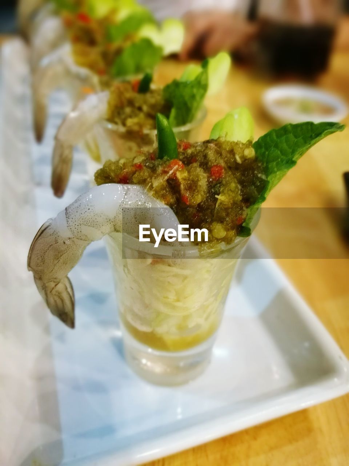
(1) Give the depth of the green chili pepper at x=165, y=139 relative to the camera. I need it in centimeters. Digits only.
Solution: 19.9
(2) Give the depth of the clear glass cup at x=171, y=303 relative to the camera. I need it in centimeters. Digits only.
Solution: 21.1
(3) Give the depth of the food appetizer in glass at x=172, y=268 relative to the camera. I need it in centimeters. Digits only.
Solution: 19.9
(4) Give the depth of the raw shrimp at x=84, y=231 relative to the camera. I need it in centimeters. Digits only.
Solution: 19.1
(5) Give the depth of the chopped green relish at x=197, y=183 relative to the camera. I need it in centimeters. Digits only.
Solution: 19.7
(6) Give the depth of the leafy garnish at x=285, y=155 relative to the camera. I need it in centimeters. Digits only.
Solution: 19.5
